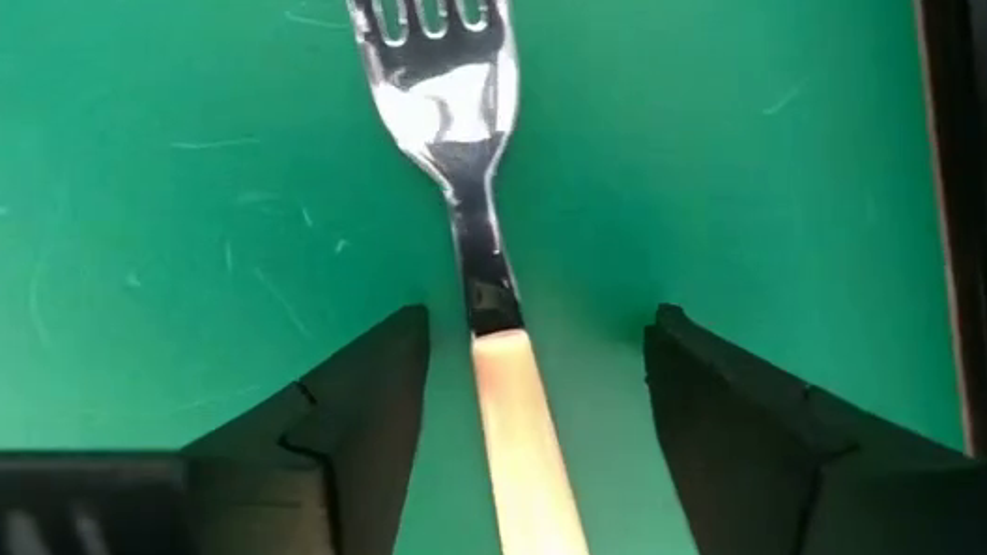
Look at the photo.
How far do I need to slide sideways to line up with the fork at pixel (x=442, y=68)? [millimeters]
15 mm to the left
